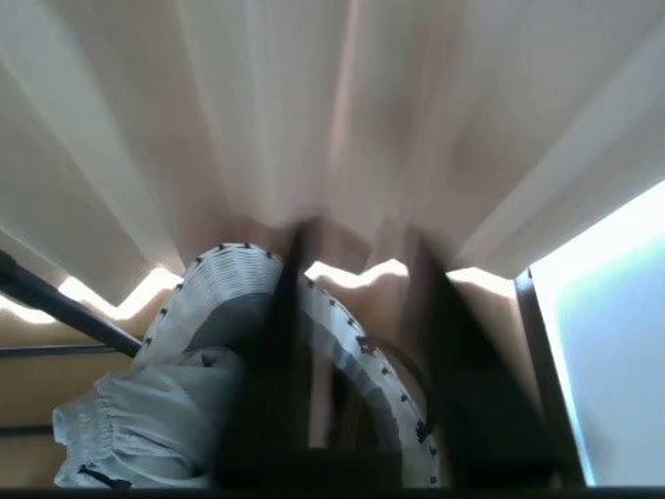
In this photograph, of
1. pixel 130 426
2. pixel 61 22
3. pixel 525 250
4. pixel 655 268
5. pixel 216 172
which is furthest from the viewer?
pixel 525 250

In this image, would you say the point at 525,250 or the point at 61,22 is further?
the point at 525,250

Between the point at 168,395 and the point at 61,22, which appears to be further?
the point at 168,395

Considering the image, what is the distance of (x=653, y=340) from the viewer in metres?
0.785

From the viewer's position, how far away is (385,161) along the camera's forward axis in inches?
24.35

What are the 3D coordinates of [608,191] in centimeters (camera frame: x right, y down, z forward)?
(46.1, -9.6, 76.3)

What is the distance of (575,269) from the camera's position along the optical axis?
0.984m

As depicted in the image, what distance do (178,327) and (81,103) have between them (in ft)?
1.060

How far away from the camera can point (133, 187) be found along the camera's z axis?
0.630 meters

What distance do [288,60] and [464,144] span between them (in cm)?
28.1

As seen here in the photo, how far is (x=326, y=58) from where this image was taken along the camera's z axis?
1.397 feet

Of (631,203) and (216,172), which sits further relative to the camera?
(631,203)

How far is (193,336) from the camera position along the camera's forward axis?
2.301 ft

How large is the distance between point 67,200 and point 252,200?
0.891 feet

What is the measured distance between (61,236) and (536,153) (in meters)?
0.739

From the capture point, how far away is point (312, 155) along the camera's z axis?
580 mm

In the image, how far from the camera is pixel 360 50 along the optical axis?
423mm

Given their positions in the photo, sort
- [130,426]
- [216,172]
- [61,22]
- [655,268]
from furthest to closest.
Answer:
[655,268]
[216,172]
[130,426]
[61,22]

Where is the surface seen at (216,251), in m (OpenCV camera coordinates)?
(-0.169, 0.003, 0.667)

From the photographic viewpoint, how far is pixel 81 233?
29.45 inches

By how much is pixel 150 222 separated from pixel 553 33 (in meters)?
0.611

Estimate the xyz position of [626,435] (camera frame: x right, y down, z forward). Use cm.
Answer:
(54.5, 34.5, 84.4)

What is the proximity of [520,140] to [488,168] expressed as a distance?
0.070 metres
